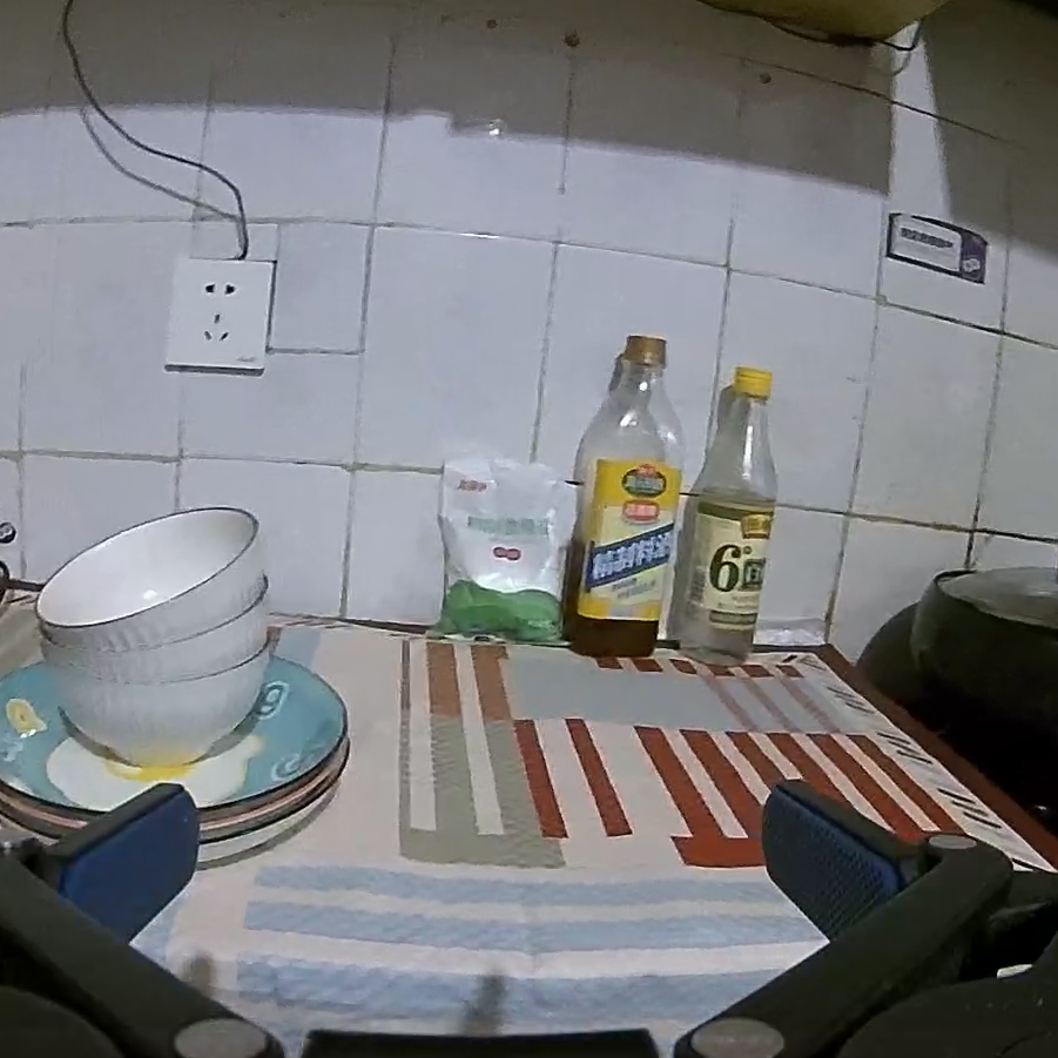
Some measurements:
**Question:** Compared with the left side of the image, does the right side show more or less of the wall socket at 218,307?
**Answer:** less

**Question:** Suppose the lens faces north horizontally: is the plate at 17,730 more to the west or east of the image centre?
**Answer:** west

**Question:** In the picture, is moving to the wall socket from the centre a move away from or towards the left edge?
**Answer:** towards

